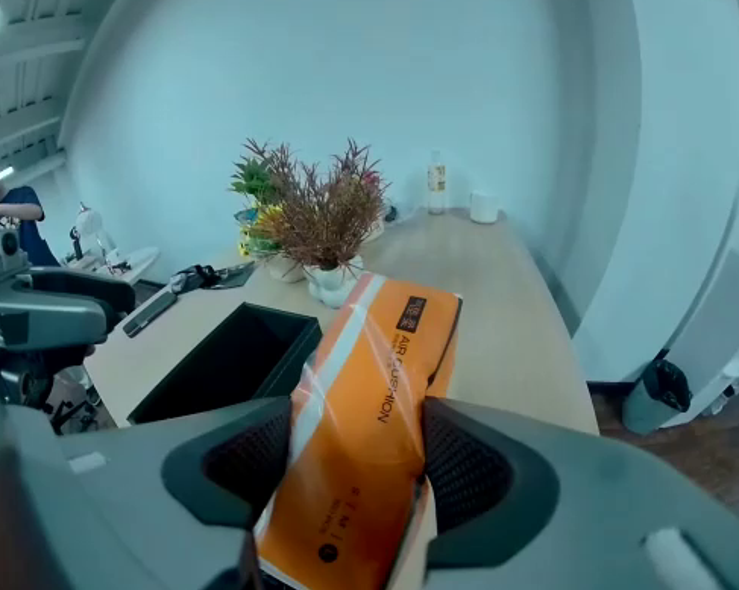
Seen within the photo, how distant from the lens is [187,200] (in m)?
1.066

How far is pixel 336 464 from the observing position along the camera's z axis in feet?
0.249

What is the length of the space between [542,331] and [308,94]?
101.7cm

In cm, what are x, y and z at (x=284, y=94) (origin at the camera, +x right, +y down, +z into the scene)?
(-32.7, -78.3, 68.3)

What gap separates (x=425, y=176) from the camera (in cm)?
78.3

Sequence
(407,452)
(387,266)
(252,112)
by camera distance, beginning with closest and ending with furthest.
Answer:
1. (407,452)
2. (387,266)
3. (252,112)

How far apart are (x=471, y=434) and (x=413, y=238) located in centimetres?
59.2

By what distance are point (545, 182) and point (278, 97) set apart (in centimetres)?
108.1

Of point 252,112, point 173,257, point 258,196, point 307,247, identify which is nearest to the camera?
point 307,247

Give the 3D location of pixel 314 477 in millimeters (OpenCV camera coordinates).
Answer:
(-21, 71, 75)

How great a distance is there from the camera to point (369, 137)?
741 mm

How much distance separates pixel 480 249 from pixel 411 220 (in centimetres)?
28.1

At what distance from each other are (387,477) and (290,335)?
0.234 m

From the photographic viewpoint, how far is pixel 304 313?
41.0cm

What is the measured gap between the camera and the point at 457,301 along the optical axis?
0.389ft

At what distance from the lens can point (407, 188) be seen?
82.4cm

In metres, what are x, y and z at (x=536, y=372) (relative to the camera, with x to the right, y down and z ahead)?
(0.210, 0.098, 0.246)

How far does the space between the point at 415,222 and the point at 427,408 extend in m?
0.700

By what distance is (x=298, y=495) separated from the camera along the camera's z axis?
73 mm

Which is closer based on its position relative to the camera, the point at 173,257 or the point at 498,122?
the point at 498,122

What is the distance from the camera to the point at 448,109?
0.631m

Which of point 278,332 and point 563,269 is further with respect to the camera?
point 563,269

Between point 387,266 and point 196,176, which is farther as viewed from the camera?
point 196,176
